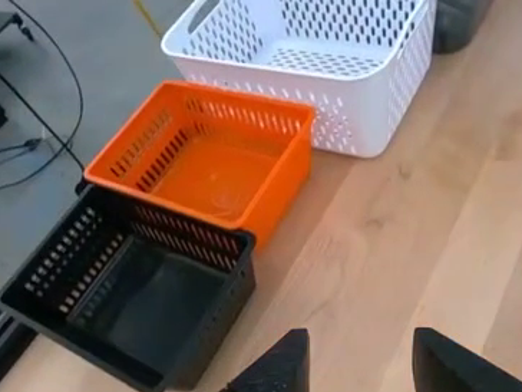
Distance between end-effector fingertips and the white bin at (334,55) in inches?
=> 15.7
